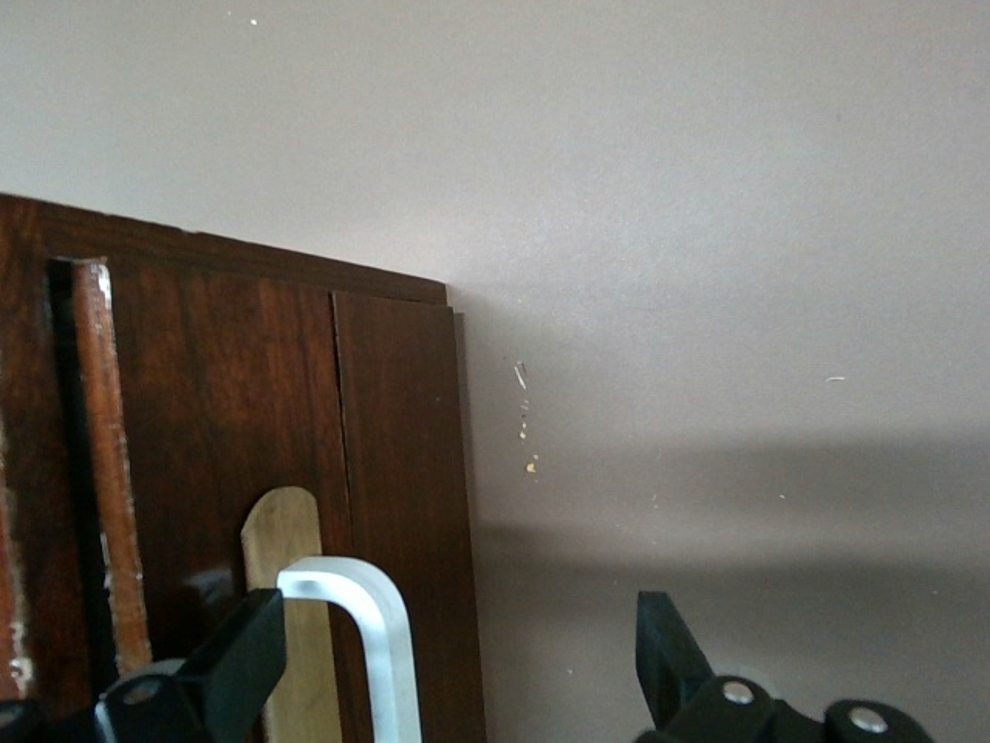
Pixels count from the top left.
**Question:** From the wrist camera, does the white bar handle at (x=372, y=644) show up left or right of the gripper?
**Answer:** left

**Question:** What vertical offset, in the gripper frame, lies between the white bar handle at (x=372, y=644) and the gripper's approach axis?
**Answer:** down: 0.5cm

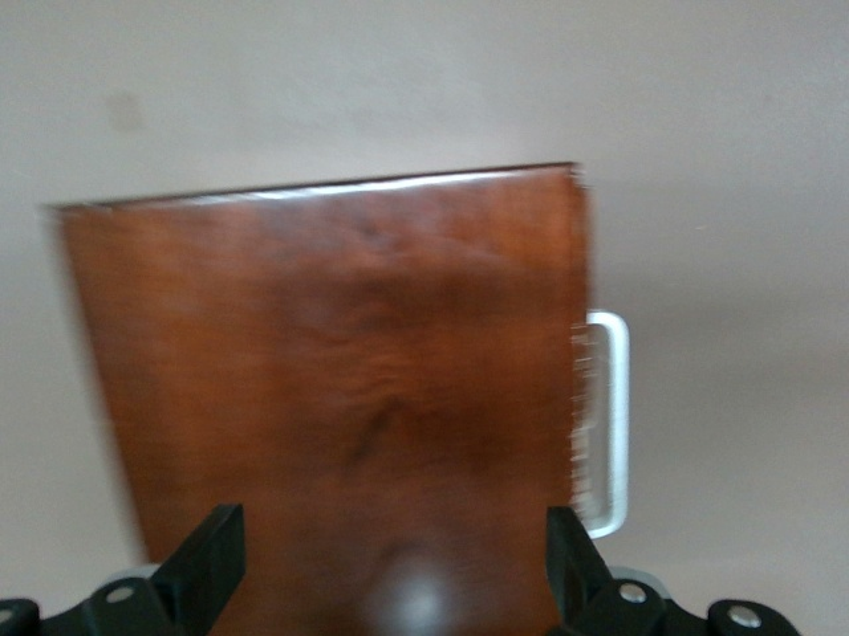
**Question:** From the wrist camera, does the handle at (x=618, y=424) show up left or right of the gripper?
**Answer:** right

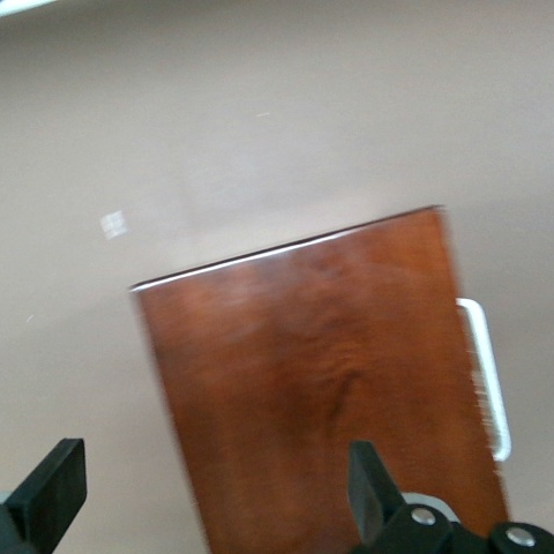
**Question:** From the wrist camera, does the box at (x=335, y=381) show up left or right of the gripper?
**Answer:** right

